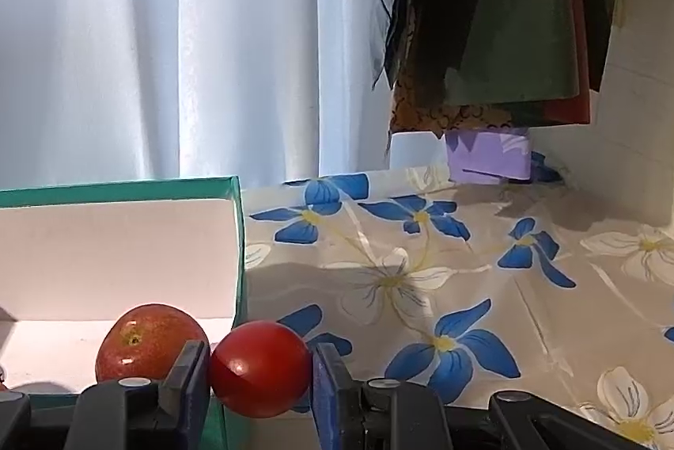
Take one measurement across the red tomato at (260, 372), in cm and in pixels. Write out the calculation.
Real size ≈ 2.2 cm
Edge pixels: (260, 321), (260, 418)
Apparent size = 418 - 321 = 97 px
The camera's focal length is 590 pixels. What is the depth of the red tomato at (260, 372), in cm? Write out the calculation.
Distance from the camera = focal length * real size / apparent size = 590 * 2.2 / 97 = 13.4 cm
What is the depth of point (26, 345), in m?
0.392
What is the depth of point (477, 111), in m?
0.435
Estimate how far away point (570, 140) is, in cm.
58.3
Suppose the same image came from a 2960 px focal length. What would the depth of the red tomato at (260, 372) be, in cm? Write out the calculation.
Distance from the camera = focal length * real size / apparent size = 2960 * 2.2 / 97 = 67.1 cm
